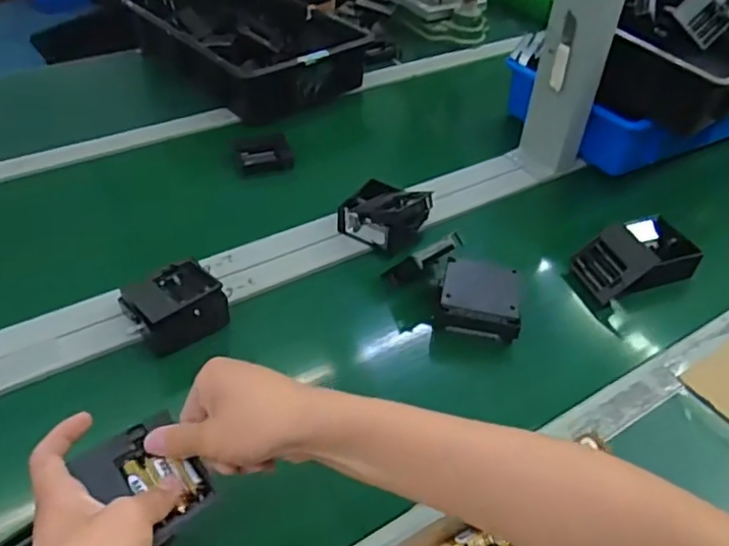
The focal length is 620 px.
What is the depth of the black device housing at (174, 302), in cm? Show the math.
Opposite edges: (136, 324), (220, 283)
Physical size ~ 9.8 cm
Size in the image = sqrt((220 - 136)**2 + (324 - 283)**2) = 93 px
Distance = focal length * physical size / size in the image = 620 * 9.8 / 93 = 65.3 cm
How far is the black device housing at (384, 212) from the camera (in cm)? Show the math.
Opposite edges: (343, 202), (417, 237)
Physical size ~ 10.3 cm
Size in the image = sqrt((417 - 343)**2 + (237 - 202)**2) = 82 px
Distance = focal length * physical size / size in the image = 620 * 10.3 / 82 = 77.9 cm
